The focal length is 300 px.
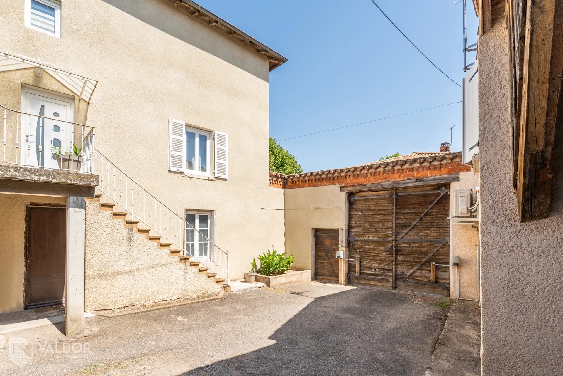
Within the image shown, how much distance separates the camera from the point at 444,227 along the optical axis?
313 inches

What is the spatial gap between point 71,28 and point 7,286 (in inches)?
210

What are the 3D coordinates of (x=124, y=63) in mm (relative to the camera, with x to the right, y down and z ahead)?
(-3728, -2948, 7188)

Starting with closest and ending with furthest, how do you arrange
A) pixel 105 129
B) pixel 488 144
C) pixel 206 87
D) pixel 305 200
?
pixel 488 144 < pixel 105 129 < pixel 206 87 < pixel 305 200

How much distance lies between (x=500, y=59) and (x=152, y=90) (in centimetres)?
737

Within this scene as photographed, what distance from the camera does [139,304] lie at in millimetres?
6316

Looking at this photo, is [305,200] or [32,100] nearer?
[32,100]

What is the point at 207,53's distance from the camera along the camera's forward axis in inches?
344

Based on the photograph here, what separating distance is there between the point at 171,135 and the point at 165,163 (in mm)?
752

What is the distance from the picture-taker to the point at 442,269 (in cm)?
793

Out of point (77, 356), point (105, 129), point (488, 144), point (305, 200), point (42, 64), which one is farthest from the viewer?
point (305, 200)

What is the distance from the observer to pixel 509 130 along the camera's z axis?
224 cm

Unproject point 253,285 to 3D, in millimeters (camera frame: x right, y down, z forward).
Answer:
(-802, 2771, 8578)

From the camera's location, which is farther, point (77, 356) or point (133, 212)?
point (133, 212)

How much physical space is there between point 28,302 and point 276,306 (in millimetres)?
5059

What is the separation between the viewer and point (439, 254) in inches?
314

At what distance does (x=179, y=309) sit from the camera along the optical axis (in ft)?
21.1

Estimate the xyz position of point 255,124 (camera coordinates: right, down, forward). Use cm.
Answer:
(-86, -207, 995)

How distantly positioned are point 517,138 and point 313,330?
4.54 meters

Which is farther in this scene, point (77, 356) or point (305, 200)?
point (305, 200)

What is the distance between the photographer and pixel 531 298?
2066mm

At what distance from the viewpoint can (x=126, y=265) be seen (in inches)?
240

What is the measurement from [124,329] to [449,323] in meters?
5.86
